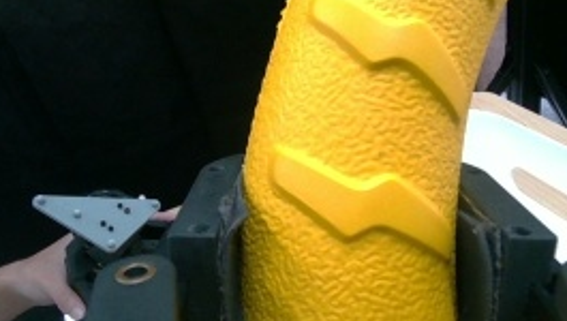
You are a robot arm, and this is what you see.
Can you tell how far the spot at pixel (155, 1) is from the camera? In cm, please. No need to be exact. Number only.
121

What distance separates the spot at pixel (371, 200) from the camera? In cm, please. No need to be exact. Number only.
7

Checking: how far is the spot at pixel (307, 146) from the spot at pixel (7, 148)? In cm, please. No need to be exact. Number only.
139

Would you say the spot at pixel (93, 221) is behind the spot at pixel (7, 148), depth-wise, from the camera's view?
no

At what distance from the camera does the spot at pixel (473, 11) appear? In cm, please. No need to be exact. Number only.
7

what is distance of the spot at pixel (435, 1) to the camera
In cm, please. No need to be exact. Number only.
7

